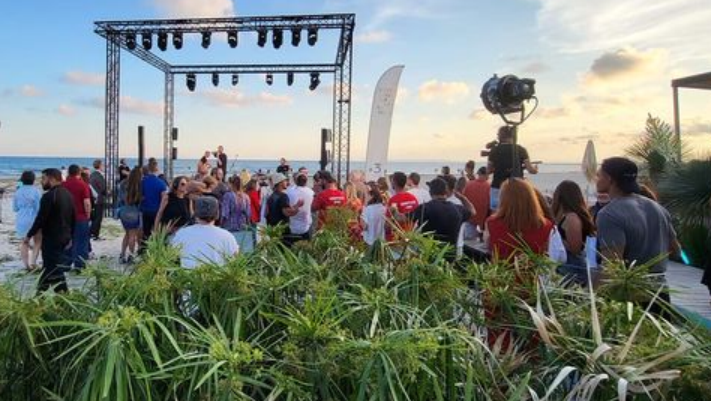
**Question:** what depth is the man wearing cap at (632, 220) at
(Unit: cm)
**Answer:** 483.2 cm.

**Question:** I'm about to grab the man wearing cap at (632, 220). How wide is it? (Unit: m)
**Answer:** 0.548 m.

